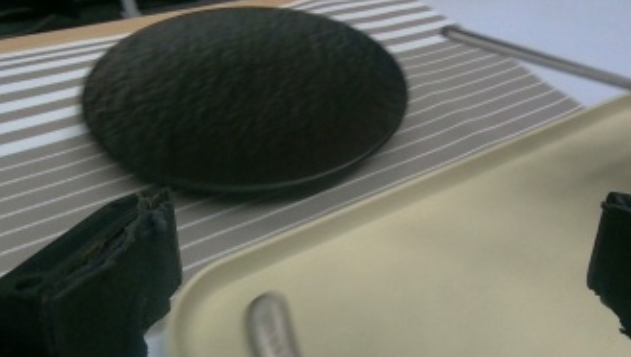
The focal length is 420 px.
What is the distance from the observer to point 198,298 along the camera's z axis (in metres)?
0.185

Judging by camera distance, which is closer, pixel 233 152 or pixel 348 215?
pixel 348 215

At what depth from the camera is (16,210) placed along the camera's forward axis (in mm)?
228

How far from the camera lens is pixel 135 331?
7.3 centimetres

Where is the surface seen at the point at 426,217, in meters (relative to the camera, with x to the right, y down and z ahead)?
(0.062, 0.022, 0.226)

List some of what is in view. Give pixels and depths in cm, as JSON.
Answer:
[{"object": "black plate", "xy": [248, 95], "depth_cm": 29.3}, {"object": "cream tray", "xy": [476, 277], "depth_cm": 20.0}, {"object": "metal utensil", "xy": [541, 58], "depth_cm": 35.6}, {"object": "metal knife", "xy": [275, 354], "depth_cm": 16.9}]

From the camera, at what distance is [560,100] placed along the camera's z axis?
0.314 metres

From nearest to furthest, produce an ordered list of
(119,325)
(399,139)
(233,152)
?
(119,325)
(233,152)
(399,139)

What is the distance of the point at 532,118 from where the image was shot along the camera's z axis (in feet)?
0.979

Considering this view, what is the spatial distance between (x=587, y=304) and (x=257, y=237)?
16.7 cm

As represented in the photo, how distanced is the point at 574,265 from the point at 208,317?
0.184m

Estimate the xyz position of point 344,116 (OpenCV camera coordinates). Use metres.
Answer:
(0.019, -0.041, 0.274)

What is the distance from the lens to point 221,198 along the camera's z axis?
0.237m

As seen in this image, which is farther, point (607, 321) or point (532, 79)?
point (532, 79)

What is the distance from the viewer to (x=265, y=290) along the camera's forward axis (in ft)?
0.633

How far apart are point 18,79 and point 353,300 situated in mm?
288

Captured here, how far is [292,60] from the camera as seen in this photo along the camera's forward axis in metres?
0.323

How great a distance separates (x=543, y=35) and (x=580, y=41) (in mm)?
35
